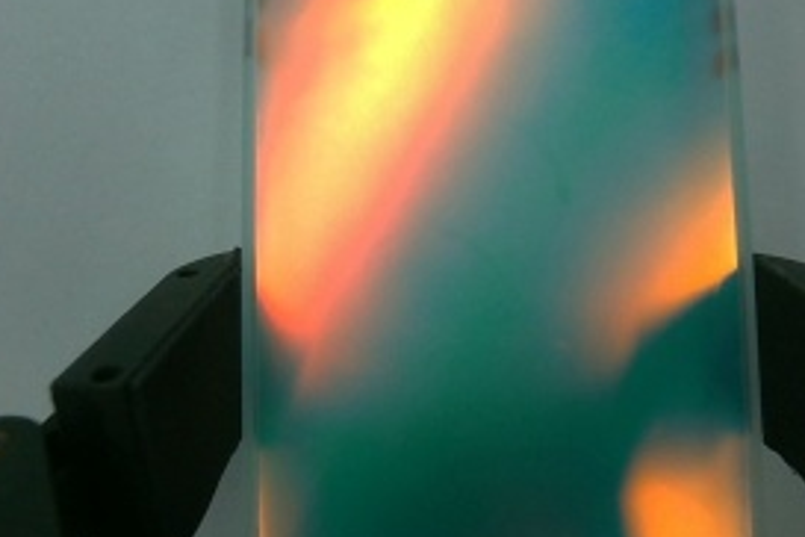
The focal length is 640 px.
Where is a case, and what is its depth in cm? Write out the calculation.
Pixel: (496, 258)
Edges: (252, 244), (744, 244)
Span in pixels = 744 - 252 = 492 px
Actual span ≈ 6.6 cm
Distance from the camera = focal length × actual span / span in pixels = 640 × 6.6 / 492 = 8.6 cm
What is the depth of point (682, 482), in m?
0.09
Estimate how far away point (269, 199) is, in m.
0.09
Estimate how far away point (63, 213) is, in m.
0.11
